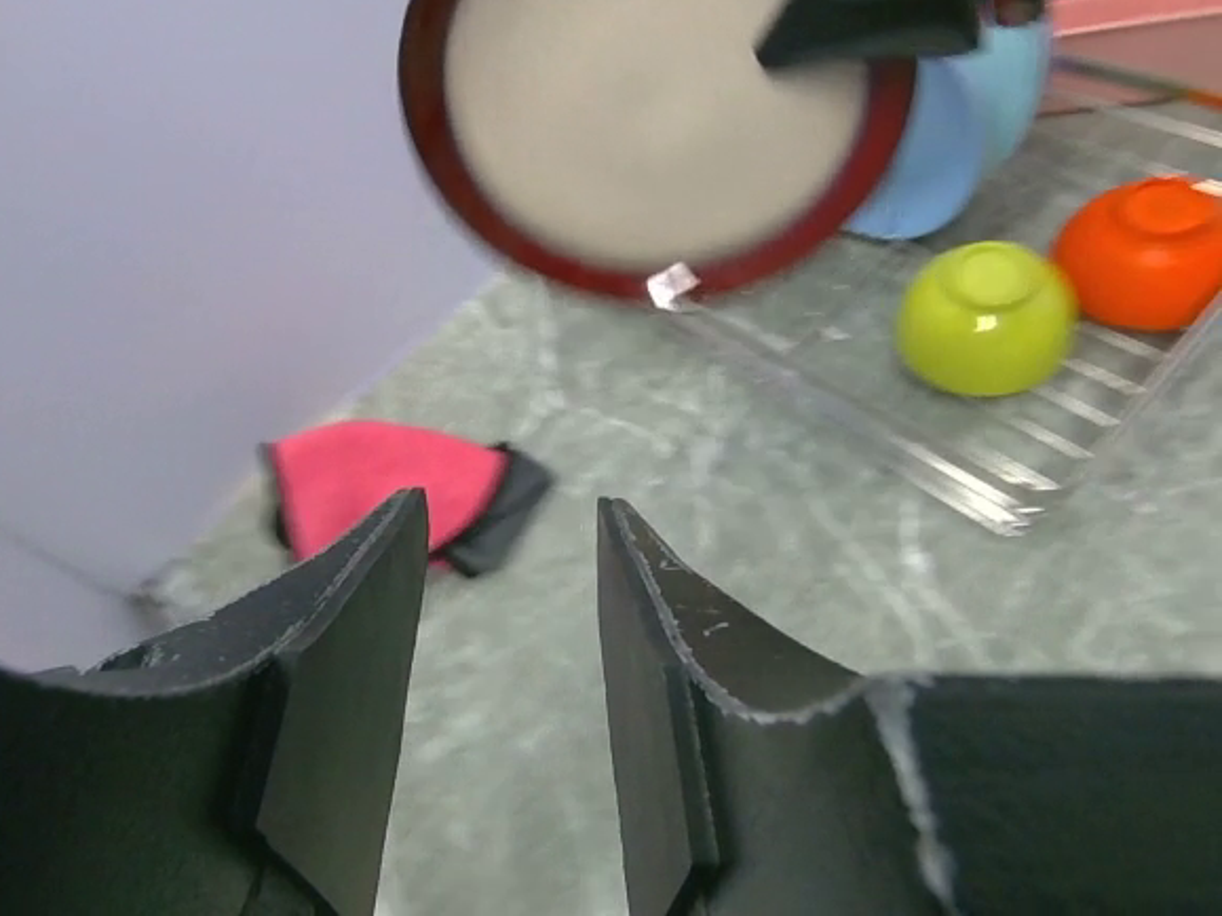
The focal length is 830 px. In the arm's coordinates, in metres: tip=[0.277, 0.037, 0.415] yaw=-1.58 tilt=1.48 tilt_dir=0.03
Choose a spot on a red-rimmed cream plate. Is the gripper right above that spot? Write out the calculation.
Red-rimmed cream plate: at (600, 123)
Spot straight below the gripper: (768, 826)
Error right in the picture ~ -0.001 m
Error up in the picture ~ 0.215 m
Picture right, in the arm's axes = (cos(yaw), sin(yaw)) = (cos(-1.58), sin(-1.58)) = (-0.009, -1.000)
Picture up, in the arm's axes = (-sin(yaw), cos(yaw)) = (1.000, -0.009)
Move = error right * picture right + error up * picture up = -0.001 * (-0.009, -1.000) + 0.215 * (1.000, -0.009) = (0.215, -0.001) m
Target = tip + move = (0.277, 0.037) + (0.215, -0.001) = (0.492, 0.036) m
Length of the move = sqrt(0.215**2 + (-0.001)**2) = 0.215 m
Lined up (within 0.02 m)? 0.215 >= 0.02, so no
